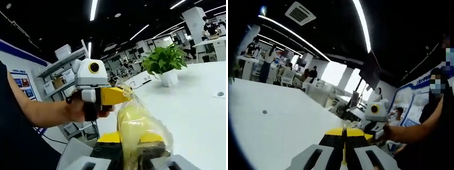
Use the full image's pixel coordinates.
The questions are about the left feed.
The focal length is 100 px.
Q: Estimate, in the real 3D scene, the distance from the potted plant located at [165, 66] to the spot at [190, 103].
A: roughly 0.349 m
Q: Which sits further from the lens, the spot at [205, 88] or the potted plant located at [165, 66]?
A: I'd go with the potted plant located at [165, 66].
Q: Who's farther from the camera here, the spot at [109, 49] or the spot at [169, 98]?
A: The spot at [109, 49] is further.
